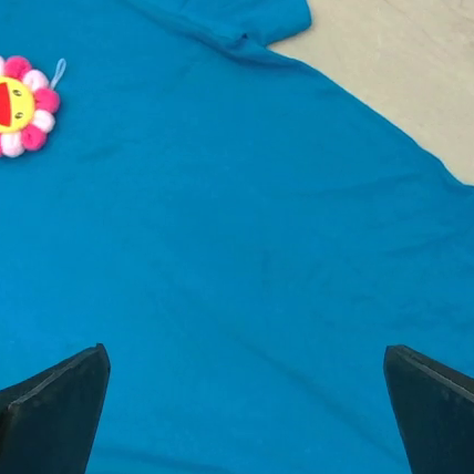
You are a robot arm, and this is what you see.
Is the brooch on the right-hand or left-hand side of the garment near (229, 232) in this picture? Left.
To place the garment near (229, 232) at the brooch, would a person move it down or up in the picture? Up.
